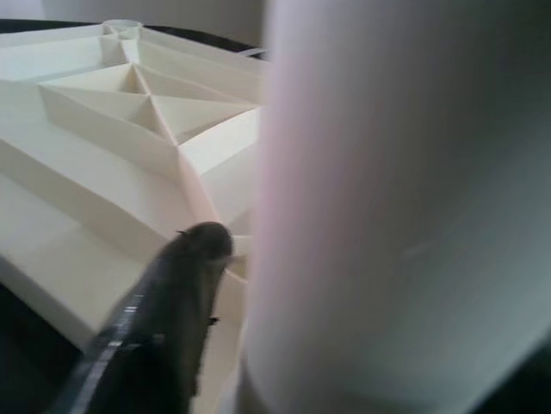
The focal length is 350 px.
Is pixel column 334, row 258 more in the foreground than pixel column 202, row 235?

yep

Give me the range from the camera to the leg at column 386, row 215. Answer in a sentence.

It's 5.3 cm away.

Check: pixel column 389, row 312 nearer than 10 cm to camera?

yep

